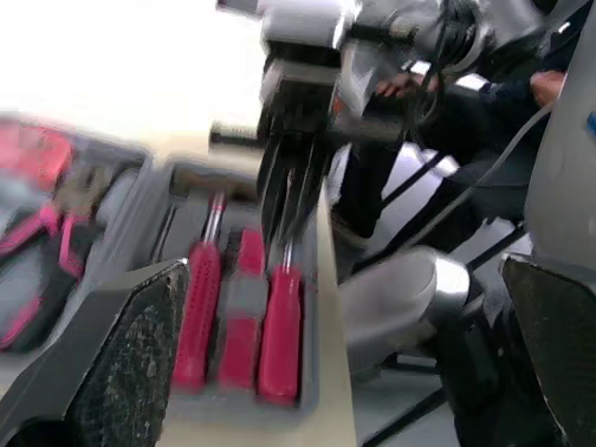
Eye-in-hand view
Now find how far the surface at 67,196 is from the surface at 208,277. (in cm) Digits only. 10.4
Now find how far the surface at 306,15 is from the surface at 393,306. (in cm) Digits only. 30.6
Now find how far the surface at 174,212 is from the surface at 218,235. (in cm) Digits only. 3.4
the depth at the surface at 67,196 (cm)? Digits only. 28.6
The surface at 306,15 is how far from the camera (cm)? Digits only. 21.0
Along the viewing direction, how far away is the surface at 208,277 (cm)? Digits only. 26.4
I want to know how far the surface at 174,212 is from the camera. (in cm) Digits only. 30.5
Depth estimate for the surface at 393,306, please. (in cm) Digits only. 44.6
